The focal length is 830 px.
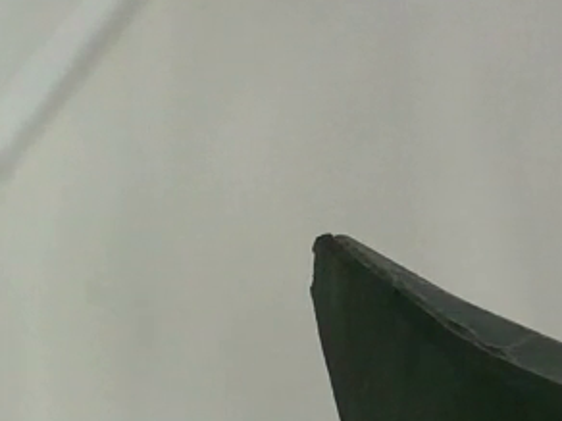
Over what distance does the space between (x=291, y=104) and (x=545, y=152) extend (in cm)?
12.4

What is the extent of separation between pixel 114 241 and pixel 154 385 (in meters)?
0.08

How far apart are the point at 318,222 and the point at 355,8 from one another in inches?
4.84

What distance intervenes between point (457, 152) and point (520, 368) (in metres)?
0.35

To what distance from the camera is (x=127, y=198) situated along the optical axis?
466 millimetres

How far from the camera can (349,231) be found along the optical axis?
0.43m

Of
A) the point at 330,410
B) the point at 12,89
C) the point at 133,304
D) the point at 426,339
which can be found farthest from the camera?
the point at 12,89

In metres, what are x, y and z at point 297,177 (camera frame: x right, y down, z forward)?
(0.007, -0.017, 0.449)

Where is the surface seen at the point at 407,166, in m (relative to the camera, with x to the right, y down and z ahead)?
(0.059, -0.023, 0.438)

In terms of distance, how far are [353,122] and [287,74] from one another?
0.153ft

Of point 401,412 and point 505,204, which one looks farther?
point 505,204

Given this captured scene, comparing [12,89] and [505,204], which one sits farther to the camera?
[12,89]

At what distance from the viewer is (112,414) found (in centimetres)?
43.0

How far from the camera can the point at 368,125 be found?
45.0 centimetres

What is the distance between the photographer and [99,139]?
1.581 feet

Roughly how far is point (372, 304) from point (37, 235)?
0.38 meters

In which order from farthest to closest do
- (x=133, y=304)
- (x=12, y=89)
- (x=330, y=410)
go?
(x=12, y=89) > (x=133, y=304) > (x=330, y=410)

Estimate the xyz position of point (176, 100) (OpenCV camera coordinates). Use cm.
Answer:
(-6.1, -6.3, 47.8)

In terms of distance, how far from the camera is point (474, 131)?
437mm

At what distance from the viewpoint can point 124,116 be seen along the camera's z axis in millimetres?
483

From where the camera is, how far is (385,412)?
0.12m

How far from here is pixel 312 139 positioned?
45.4 cm

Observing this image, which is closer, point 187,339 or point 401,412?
point 401,412
